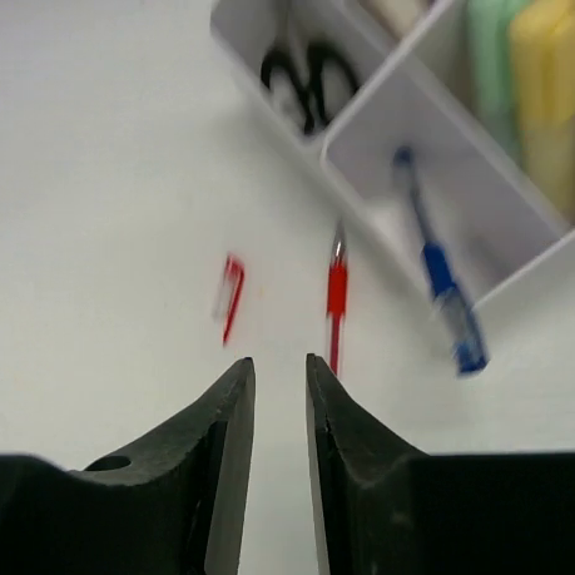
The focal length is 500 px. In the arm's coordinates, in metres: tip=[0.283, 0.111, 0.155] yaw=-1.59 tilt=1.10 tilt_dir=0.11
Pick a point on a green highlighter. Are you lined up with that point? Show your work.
Green highlighter: pixel (490, 18)
Going straight down, the gripper lands at: (347, 386)
Error right in the picture ~ 0.074 m
Error up in the picture ~ 0.127 m
Picture right, in the arm's axes = (cos(yaw), sin(yaw)) = (cos(-1.59), sin(-1.59)) = (-0.019, -1.000)
Picture up, in the arm's axes = (-sin(yaw), cos(yaw)) = (1.000, -0.019)
Move = error right * picture right + error up * picture up = 0.074 * (-0.019, -1.000) + 0.127 * (1.000, -0.019) = (0.126, -0.076) m
Target = tip + move = (0.283, 0.111) + (0.126, -0.076) = (0.409, 0.035) m
Length of the move = sqrt(0.126**2 + (-0.076)**2) = 0.147 m
Lined up (within 0.02 m)? 0.147 >= 0.02, so no
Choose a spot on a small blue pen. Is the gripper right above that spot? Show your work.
Small blue pen: pixel (451, 301)
Going straight down, the gripper lands at: (347, 386)
Error right in the picture ~ 0.053 m
Error up in the picture ~ 0.028 m
Picture right, in the arm's axes = (cos(yaw), sin(yaw)) = (cos(-1.59), sin(-1.59)) = (-0.019, -1.000)
Picture up, in the arm's axes = (-sin(yaw), cos(yaw)) = (1.000, -0.019)
Move = error right * picture right + error up * picture up = 0.053 * (-0.019, -1.000) + 0.028 * (1.000, -0.019) = (0.027, -0.054) m
Target = tip + move = (0.283, 0.111) + (0.027, -0.054) = (0.310, 0.057) m
Length of the move = sqrt(0.027**2 + (-0.054)**2) = 0.060 m
Lined up (within 0.02 m)? 0.060 >= 0.02, so no
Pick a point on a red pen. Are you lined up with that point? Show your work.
Red pen: pixel (337, 272)
Going straight down, the gripper lands at: (347, 386)
Error right in the picture ~ -0.002 m
Error up in the picture ~ 0.063 m
Picture right, in the arm's axes = (cos(yaw), sin(yaw)) = (cos(-1.59), sin(-1.59)) = (-0.019, -1.000)
Picture up, in the arm's axes = (-sin(yaw), cos(yaw)) = (1.000, -0.019)
Move = error right * picture right + error up * picture up = -0.002 * (-0.019, -1.000) + 0.063 * (1.000, -0.019) = (0.063, 0.001) m
Target = tip + move = (0.283, 0.111) + (0.063, 0.001) = (0.346, 0.112) m
Length of the move = sqrt(0.063**2 + 0.001**2) = 0.063 m
Lined up (within 0.02 m)? 0.063 >= 0.02, so no
